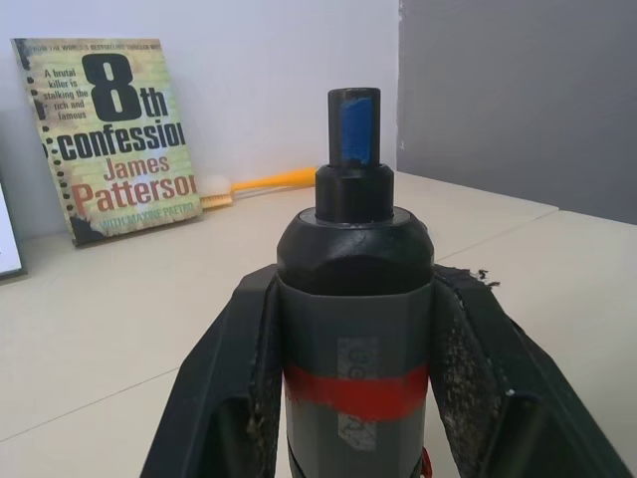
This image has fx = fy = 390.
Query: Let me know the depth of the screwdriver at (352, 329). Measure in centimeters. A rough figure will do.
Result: 7 centimeters.
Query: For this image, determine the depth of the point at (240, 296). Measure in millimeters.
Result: 77 millimeters.
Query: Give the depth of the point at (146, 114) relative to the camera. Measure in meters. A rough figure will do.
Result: 0.56 meters.
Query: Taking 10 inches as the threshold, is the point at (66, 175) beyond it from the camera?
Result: Yep.
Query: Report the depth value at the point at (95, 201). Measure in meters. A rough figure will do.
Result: 0.53 meters.
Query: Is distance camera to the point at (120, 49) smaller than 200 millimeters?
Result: Nope.
